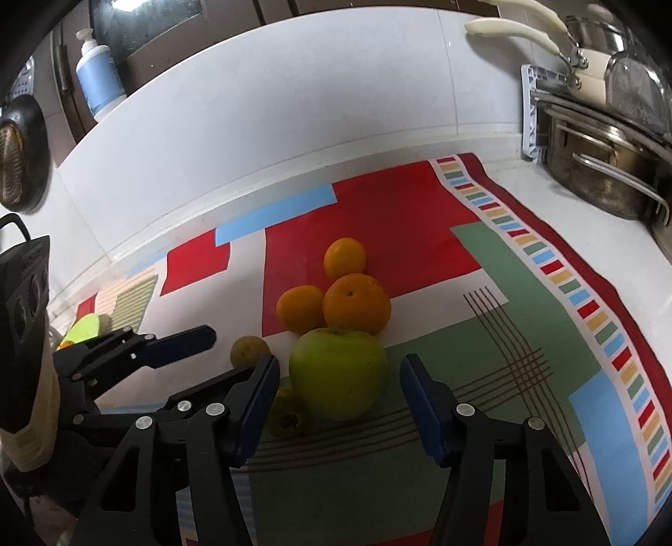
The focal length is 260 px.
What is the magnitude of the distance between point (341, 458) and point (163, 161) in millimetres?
370

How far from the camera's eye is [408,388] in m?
0.099

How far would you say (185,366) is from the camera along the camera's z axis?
18.2cm

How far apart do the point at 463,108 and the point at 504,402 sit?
367 mm

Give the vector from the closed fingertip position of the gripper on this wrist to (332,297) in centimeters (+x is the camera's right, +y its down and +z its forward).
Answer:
(-0.5, -3.1, 2.4)

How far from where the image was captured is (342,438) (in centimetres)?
12.2

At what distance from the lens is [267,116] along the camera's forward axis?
251 millimetres

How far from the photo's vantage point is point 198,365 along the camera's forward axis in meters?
0.181

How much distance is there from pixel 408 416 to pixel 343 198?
23.5 centimetres

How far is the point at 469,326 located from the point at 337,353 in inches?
3.67

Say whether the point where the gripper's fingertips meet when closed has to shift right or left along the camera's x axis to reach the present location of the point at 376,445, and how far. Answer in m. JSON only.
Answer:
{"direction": "right", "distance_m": 0.018}

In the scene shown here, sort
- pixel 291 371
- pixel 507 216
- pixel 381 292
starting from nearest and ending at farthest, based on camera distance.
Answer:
pixel 291 371 < pixel 381 292 < pixel 507 216

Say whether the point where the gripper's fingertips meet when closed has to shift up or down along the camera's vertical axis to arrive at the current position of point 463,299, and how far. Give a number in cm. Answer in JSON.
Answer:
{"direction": "up", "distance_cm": 2.9}

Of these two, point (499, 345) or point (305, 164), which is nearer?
point (499, 345)

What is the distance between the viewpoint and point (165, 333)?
0.713 feet

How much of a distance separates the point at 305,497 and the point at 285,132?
347 millimetres

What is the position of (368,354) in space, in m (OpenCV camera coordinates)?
(0.013, 0.029, 0.112)

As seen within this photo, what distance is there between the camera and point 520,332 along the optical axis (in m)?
0.136

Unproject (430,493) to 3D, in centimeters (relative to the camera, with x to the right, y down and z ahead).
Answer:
(4.4, 9.9, 9.1)

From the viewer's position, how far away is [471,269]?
0.598 feet

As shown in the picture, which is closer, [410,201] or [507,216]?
[507,216]

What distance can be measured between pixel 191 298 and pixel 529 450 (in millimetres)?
292

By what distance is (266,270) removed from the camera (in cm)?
24.2

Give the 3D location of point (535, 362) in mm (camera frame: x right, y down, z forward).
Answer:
(118, 44, 119)

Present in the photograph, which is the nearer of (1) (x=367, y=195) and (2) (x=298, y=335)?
(2) (x=298, y=335)

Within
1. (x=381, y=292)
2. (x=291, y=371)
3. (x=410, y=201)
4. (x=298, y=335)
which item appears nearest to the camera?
(x=291, y=371)

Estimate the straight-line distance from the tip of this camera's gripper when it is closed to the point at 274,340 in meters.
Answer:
0.072
